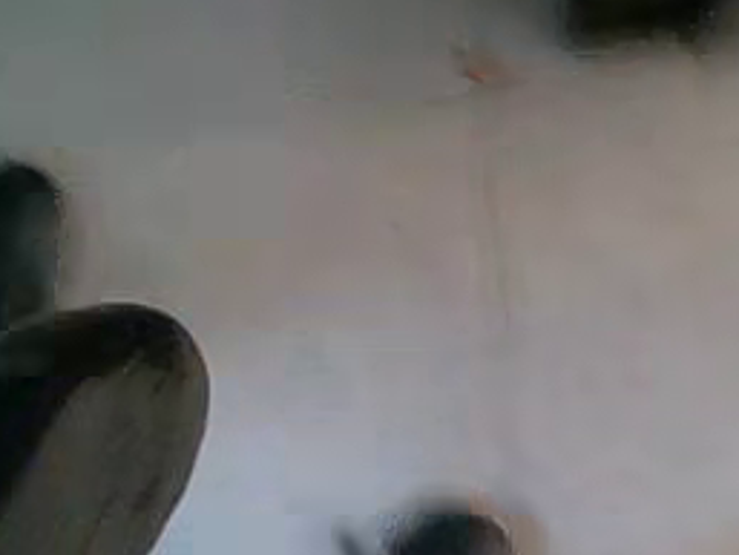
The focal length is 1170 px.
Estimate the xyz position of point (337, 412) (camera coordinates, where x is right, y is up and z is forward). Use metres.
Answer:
(-0.016, -0.074, 0.642)

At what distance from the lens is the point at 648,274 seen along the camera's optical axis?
0.619 metres

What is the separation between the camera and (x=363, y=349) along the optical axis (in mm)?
641

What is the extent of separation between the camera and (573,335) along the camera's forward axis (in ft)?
2.053

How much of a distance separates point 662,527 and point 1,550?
582mm

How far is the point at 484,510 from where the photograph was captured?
2.056 ft

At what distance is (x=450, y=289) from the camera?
25.48 inches

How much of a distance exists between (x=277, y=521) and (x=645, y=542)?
7.86 inches

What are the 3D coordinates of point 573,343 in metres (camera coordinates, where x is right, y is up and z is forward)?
(0.111, -0.036, 0.626)

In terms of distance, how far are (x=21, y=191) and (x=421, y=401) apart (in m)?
0.243

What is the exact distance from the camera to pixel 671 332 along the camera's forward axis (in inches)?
24.20

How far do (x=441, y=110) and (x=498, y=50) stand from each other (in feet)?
0.152

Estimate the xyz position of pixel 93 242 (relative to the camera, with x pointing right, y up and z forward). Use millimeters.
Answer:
(-154, 20, 671)

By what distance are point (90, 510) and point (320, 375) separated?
1.849 ft

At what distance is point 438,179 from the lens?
64.7cm

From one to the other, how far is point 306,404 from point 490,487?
111mm

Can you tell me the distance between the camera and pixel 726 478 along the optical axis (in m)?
0.606

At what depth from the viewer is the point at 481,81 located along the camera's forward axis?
0.640 meters
